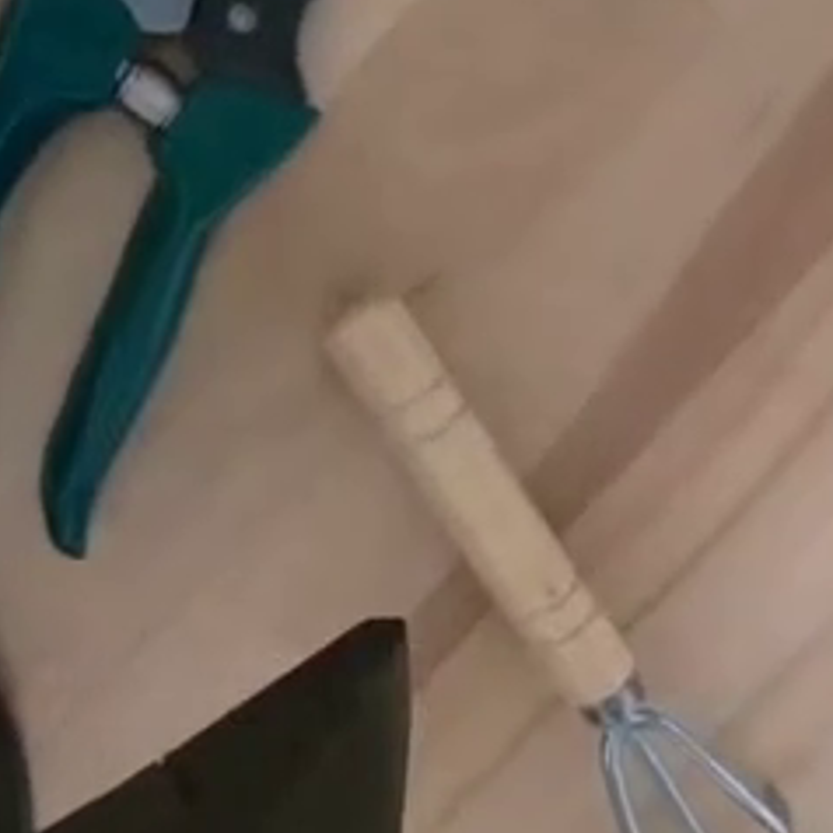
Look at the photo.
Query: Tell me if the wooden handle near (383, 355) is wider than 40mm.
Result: Nope.
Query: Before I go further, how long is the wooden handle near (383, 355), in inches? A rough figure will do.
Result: 4
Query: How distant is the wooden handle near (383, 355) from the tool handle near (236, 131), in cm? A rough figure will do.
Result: 5
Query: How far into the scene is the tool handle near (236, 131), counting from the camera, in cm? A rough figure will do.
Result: 19
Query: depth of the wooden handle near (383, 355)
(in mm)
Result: 211
